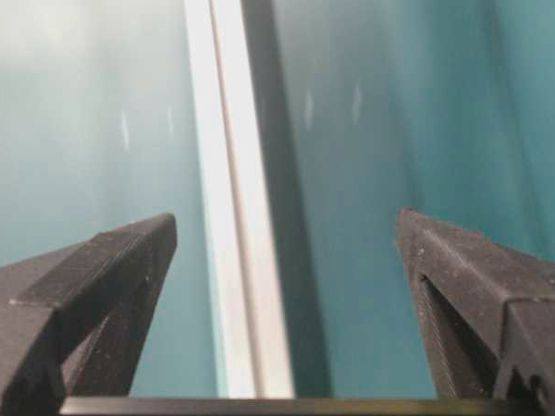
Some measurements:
Is it the case that the surface at (461, 347) lies farther from the camera than the surface at (487, 216)? no
Distance of the surface at (8, 381) from the lens? Answer in centimeters. Tell me briefly. The depth is 7.1 cm.
distance from camera to the surface at (231, 275)? Answer in centimeters. Tell me briefly. 35.3 cm, roughly.
